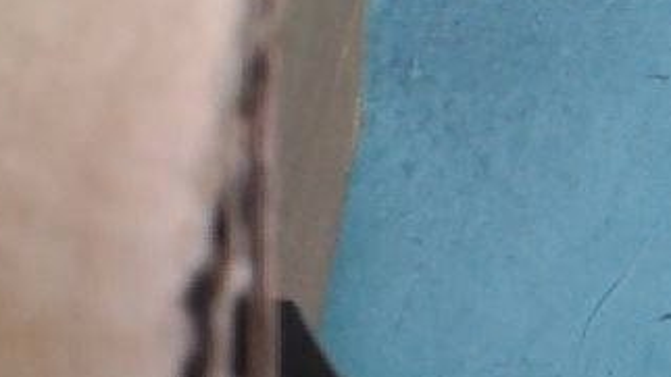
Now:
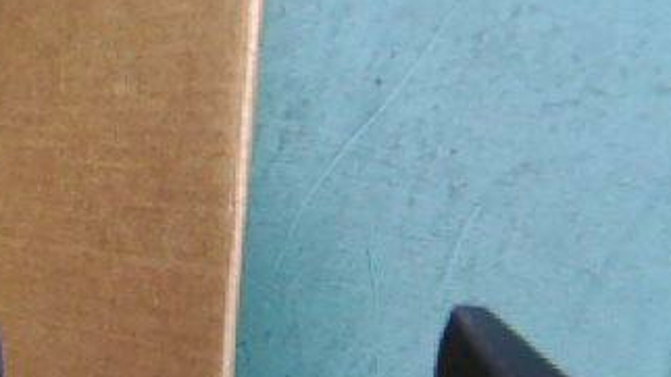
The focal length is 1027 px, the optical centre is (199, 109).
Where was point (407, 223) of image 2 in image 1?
out of view
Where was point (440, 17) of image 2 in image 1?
out of view
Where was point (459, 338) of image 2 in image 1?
on the gripper
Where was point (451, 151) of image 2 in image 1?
out of view
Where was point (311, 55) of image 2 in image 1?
out of view
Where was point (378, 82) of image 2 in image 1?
out of view
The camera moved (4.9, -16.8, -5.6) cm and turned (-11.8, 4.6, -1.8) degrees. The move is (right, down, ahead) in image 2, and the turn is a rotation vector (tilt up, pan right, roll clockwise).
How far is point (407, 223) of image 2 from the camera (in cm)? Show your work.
Match in image 1: out of view, so can't triangulate
Depth by eye ≈ 31.5 cm
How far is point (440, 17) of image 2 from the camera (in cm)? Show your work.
Match in image 1: out of view, so can't triangulate
Depth by eye ≈ 32.0 cm
